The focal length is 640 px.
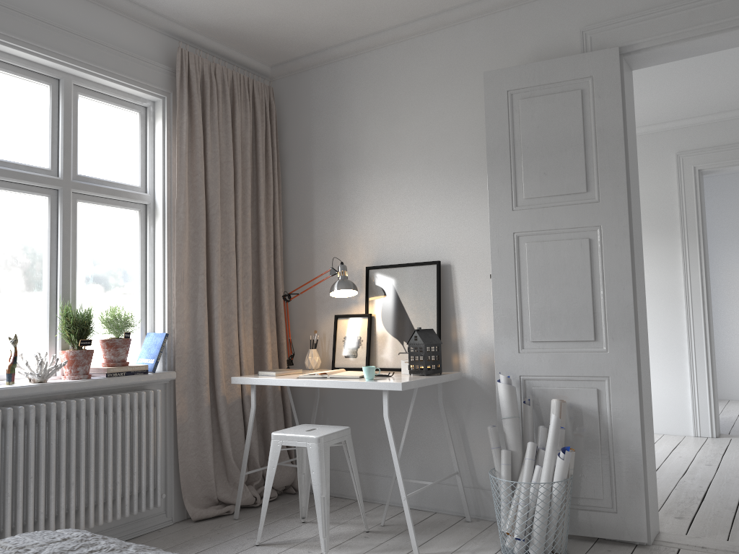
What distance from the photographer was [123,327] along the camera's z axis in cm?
325

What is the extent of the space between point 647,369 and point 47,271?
2.96 m

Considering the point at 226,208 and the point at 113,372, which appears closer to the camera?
the point at 113,372

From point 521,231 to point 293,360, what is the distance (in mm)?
1756

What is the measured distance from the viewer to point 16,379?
294cm

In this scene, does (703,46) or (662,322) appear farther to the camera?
(662,322)

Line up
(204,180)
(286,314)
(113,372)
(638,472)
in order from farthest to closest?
(286,314) → (204,180) → (113,372) → (638,472)

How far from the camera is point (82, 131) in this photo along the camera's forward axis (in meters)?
3.32

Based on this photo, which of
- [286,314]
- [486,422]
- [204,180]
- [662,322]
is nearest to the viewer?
[486,422]

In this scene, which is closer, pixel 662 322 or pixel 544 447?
pixel 544 447

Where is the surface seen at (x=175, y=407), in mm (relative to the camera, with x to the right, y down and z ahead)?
(-1068, 734, 3527)

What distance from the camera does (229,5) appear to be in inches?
137

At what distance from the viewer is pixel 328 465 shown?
9.90 feet

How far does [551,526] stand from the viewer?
282 centimetres

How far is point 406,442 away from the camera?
3675 mm

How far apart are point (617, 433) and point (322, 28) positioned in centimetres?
273

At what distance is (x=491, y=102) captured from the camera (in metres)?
3.33

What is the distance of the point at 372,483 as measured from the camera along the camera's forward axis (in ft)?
12.4

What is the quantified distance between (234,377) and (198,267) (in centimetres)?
65

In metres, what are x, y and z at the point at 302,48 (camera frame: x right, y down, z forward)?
(-0.43, -1.43, 4.04)

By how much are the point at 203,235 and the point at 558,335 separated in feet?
6.55

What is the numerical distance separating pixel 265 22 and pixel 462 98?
121cm

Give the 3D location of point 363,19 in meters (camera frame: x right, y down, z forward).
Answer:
(-0.04, -1.46, 3.67)
